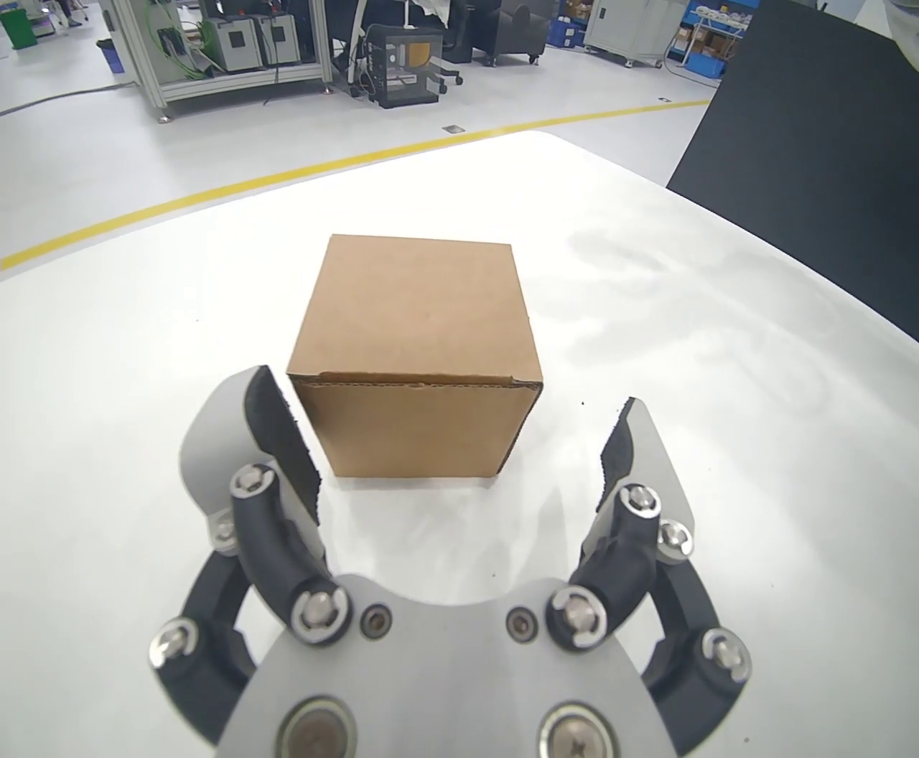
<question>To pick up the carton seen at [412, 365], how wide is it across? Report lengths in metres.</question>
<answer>About 0.083 metres.</answer>
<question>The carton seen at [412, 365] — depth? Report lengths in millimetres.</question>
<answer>About 113 millimetres.</answer>
